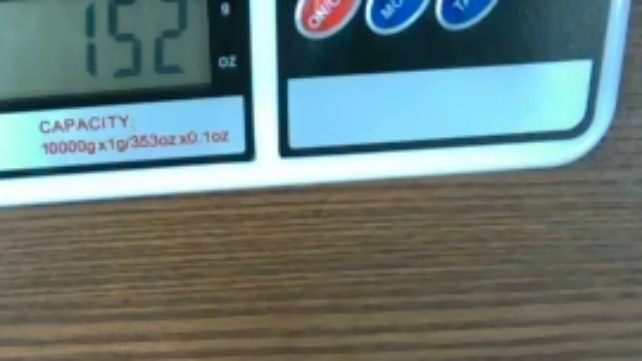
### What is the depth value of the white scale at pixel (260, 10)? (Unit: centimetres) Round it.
16cm

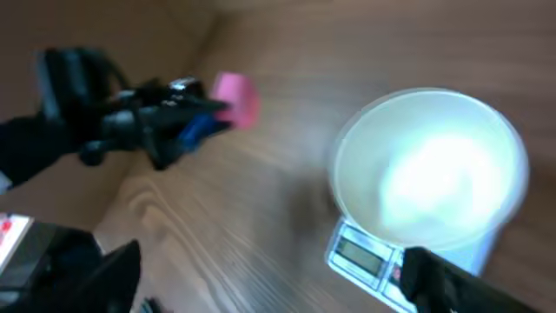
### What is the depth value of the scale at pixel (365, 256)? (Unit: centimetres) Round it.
35cm

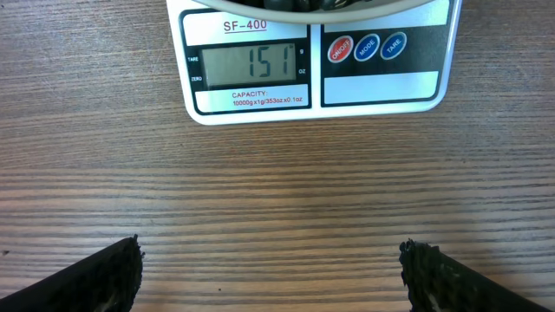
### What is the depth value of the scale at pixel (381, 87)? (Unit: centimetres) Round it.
16cm

